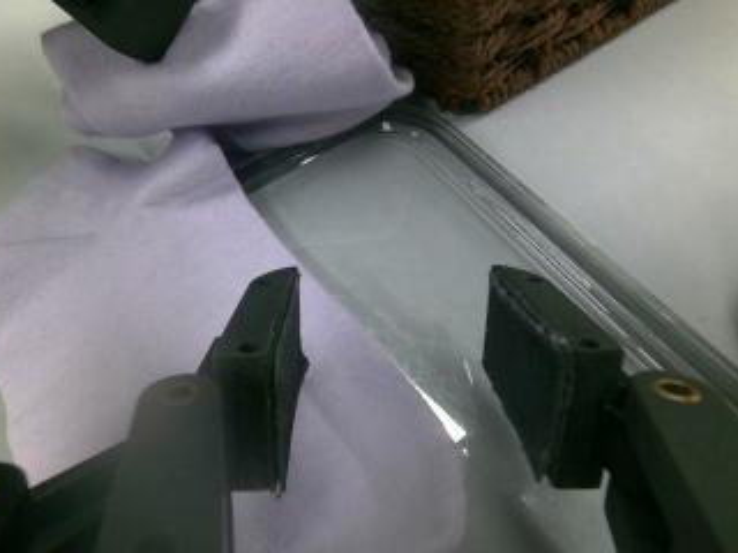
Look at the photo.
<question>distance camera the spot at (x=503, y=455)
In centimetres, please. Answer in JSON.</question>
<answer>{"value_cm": 11.3}</answer>
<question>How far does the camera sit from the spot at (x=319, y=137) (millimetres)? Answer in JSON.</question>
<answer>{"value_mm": 162}</answer>
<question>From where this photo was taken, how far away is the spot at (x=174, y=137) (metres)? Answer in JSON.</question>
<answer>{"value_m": 0.158}</answer>
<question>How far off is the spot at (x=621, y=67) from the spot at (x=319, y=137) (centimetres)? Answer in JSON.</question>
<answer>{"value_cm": 10.8}</answer>
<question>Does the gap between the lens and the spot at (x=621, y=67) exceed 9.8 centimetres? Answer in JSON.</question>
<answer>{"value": true}</answer>
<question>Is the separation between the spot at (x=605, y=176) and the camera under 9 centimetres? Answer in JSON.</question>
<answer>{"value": false}</answer>
